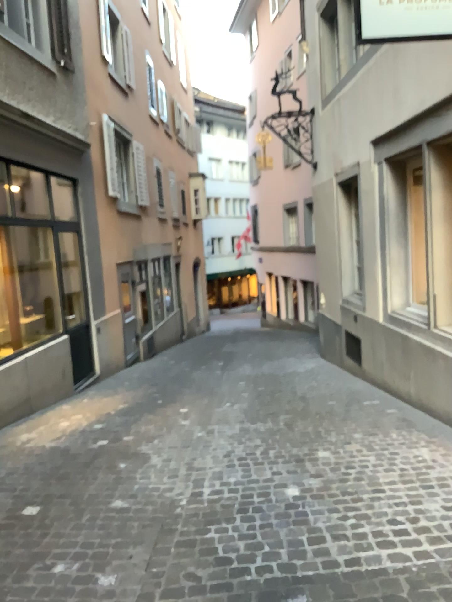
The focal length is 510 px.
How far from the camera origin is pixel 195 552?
2.53 metres

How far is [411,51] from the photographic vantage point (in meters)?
4.45

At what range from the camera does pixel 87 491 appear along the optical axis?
3410 mm

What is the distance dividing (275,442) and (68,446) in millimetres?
1822

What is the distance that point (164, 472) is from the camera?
3674mm

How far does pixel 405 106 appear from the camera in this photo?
4.55 metres

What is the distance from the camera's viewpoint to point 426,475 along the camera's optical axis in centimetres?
324

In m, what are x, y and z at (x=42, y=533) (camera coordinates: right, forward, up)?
(-1.02, 2.83, -1.34)

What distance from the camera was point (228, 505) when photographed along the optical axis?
3.05 m

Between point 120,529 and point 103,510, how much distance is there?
0.98 feet

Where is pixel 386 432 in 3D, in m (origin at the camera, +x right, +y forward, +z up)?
(1.31, 4.12, -1.12)

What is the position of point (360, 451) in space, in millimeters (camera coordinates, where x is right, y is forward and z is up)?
(1000, 3748, -1163)

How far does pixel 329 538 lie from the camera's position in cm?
255

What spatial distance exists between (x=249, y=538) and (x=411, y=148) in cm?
364

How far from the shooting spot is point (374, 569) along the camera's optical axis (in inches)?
88.0
